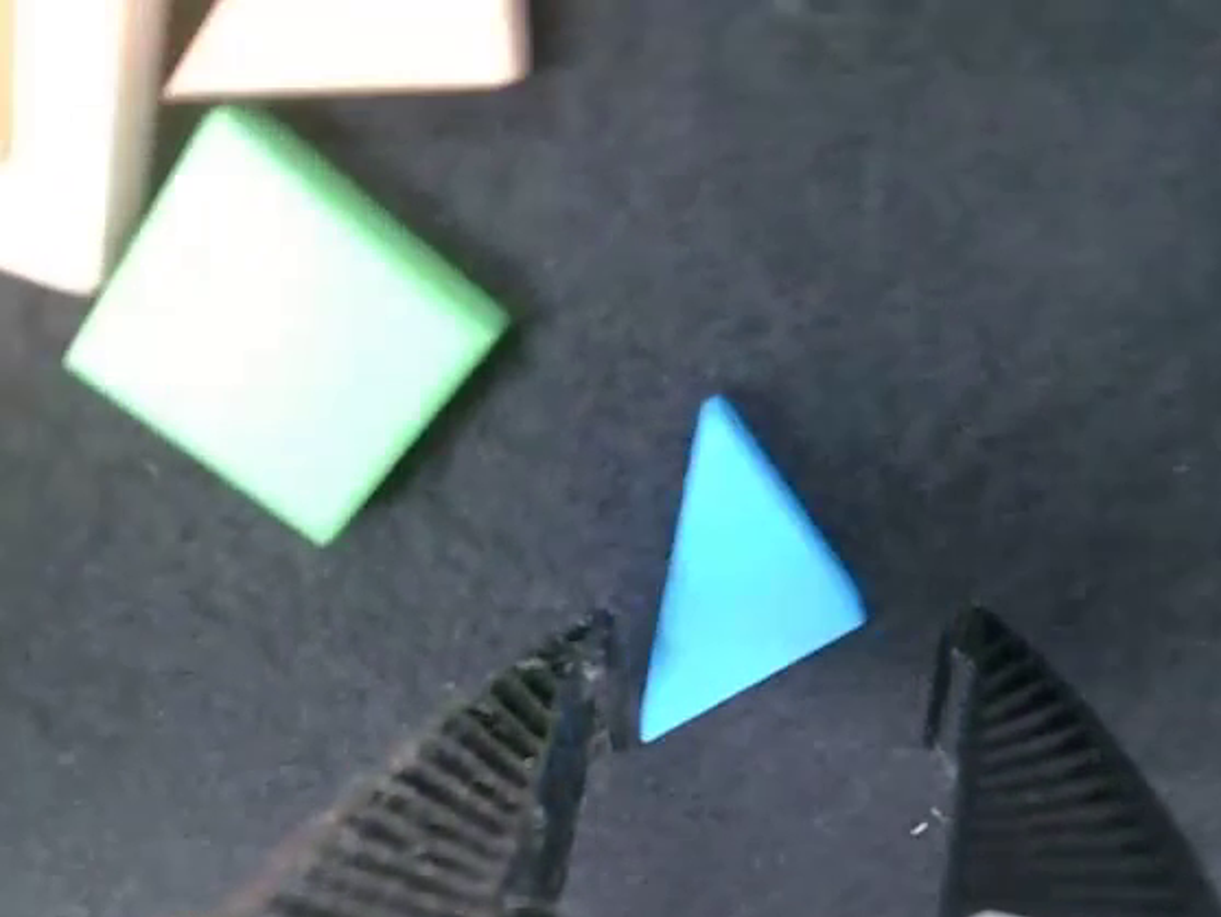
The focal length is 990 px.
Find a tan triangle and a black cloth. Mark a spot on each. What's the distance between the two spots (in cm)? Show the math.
Tan triangle: pixel (349, 44), depth ≈ 10.3 cm
Black cloth: pixel (1141, 265), depth ≈ 12.3 cm
Difference across the image ≈ 9.3 cm
Depth difference = 12.3 − 10.3 = 2.0 cm
Total distance = √(difference across the image² + depth difference²) = √(9.3² + 2.0²) = 9.5 cm
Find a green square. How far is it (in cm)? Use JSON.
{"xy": [283, 331], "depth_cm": 11.7}
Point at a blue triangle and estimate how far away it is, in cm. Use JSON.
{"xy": [747, 574], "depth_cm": 13.8}
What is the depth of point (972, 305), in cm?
12.5
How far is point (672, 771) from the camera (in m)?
0.160
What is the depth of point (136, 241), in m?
0.113
